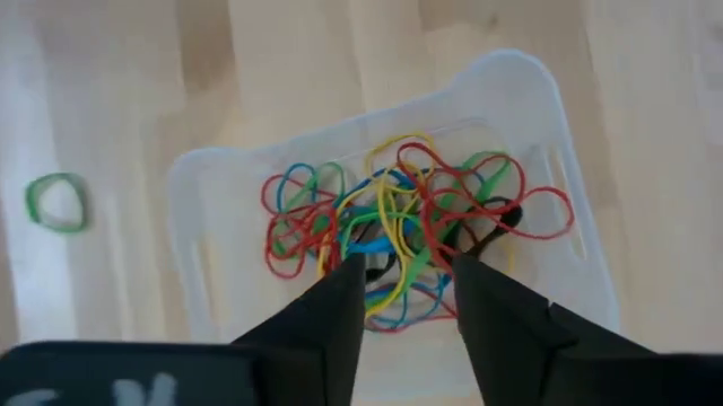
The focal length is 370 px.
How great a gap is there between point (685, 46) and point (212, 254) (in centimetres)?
33.0

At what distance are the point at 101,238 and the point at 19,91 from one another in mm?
162

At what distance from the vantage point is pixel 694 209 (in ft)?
0.662

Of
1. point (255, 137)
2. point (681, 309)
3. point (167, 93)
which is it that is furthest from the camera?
point (167, 93)

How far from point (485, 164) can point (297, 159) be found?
0.127 metres

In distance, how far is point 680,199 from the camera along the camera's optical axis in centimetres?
20.3

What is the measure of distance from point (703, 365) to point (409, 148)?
8.35 inches

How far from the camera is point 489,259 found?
228mm

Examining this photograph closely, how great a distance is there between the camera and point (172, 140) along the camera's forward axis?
288 mm

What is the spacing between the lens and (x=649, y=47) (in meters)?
0.208

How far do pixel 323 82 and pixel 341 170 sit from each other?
6.5 cm

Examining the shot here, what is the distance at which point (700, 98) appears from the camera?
20.2 cm

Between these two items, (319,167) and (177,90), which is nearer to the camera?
(319,167)

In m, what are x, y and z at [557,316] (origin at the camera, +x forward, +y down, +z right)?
(0.067, 0.020, 0.036)

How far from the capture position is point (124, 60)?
0.986ft

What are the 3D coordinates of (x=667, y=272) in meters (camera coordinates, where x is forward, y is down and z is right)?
(0.205, 0.037, 0.171)

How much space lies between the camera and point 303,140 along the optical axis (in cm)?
26.0

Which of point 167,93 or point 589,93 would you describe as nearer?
point 589,93

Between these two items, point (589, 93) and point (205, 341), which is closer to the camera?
point (589, 93)

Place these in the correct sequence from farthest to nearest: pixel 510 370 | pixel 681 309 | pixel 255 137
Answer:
pixel 255 137
pixel 681 309
pixel 510 370

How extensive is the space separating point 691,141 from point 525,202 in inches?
3.67

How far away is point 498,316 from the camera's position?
74 millimetres

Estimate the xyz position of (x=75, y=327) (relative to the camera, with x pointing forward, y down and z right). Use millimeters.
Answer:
(311, 103, -249)
